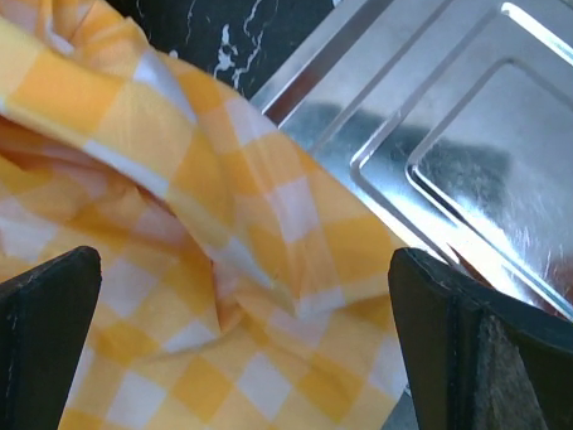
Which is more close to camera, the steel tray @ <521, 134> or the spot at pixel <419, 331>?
The spot at pixel <419, 331> is the nearer one.
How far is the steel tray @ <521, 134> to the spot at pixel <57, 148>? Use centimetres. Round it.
23 cm
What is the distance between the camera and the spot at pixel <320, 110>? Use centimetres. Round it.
It's about 28 cm away.
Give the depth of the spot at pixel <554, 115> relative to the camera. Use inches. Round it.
It's about 11 in away.
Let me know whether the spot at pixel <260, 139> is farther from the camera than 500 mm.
nope
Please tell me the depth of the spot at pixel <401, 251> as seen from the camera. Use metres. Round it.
Looks like 0.14 m.
